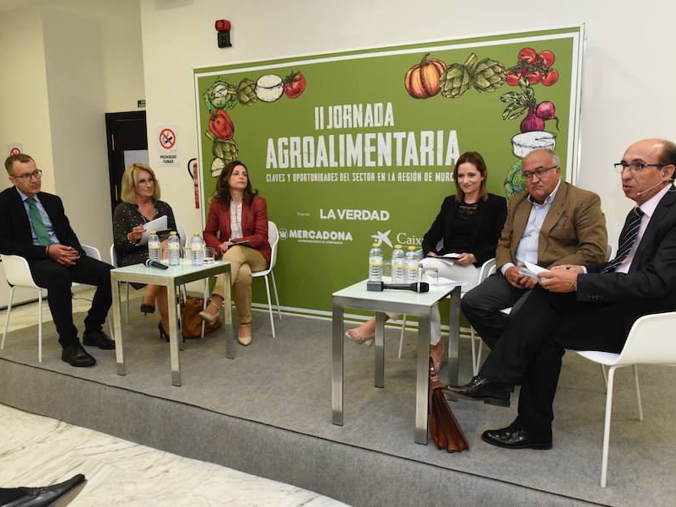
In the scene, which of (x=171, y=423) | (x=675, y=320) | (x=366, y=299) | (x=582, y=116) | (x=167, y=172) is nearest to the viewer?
(x=675, y=320)

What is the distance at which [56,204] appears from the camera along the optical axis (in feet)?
12.0

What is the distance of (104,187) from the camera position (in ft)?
20.6

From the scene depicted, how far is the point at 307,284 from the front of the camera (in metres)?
4.20

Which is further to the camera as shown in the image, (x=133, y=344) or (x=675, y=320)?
(x=133, y=344)

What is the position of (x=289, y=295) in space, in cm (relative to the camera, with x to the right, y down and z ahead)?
(-40, 35, 430)

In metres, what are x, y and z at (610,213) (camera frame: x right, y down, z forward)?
(1.80, -0.26, 3.41)

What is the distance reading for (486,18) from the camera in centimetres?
357

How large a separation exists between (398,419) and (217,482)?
869mm

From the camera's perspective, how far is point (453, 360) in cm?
277

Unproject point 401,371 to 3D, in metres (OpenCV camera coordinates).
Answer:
(0.37, 0.70, 3.08)

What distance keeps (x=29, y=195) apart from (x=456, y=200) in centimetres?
279

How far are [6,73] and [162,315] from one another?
414 centimetres

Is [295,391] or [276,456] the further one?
[295,391]

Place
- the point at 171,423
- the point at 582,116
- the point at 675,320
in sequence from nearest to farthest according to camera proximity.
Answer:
the point at 675,320, the point at 171,423, the point at 582,116

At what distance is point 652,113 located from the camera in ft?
10.6

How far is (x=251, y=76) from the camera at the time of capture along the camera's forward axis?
420 centimetres

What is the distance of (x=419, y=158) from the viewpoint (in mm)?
3640

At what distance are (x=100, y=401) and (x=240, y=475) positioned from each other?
39.1 inches

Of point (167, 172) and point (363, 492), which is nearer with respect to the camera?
point (363, 492)

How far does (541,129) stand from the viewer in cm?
325

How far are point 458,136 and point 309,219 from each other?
1.32m

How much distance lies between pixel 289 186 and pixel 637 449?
2.93 meters
